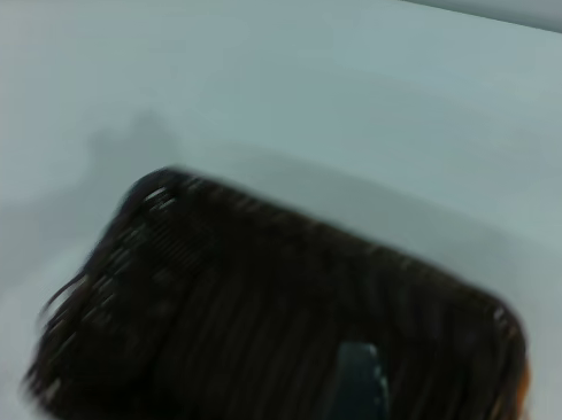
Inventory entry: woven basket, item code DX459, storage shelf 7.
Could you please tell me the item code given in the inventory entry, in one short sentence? The item code is DX459.
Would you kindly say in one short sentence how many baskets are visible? There is one basket visible.
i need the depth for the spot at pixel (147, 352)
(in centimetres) 57.9
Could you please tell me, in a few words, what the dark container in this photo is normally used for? Holding or storing small items
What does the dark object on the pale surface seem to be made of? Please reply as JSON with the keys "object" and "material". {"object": "dark basket", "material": "woven wicker or wicker-like strands"}
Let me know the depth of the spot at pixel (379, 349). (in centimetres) 53.0
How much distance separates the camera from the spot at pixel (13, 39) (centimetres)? 83.8
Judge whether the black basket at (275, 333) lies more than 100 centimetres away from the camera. no
